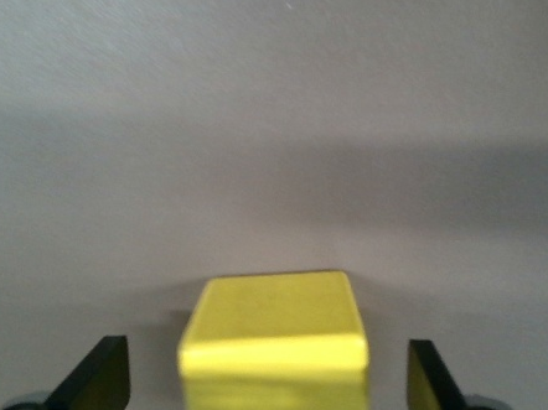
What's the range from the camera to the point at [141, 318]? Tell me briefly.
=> It's about 18 cm away.
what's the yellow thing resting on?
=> a plain grey surface
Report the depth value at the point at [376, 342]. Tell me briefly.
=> The point at [376, 342] sits about 18 cm away.
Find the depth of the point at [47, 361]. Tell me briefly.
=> Roughly 19 cm.
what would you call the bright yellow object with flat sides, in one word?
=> block
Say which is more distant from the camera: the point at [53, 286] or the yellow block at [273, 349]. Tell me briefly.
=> The point at [53, 286] is the more distant one.
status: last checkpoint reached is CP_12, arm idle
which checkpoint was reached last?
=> the last checkpoint reached was CP_12.
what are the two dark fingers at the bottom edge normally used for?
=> gripping and picking things up
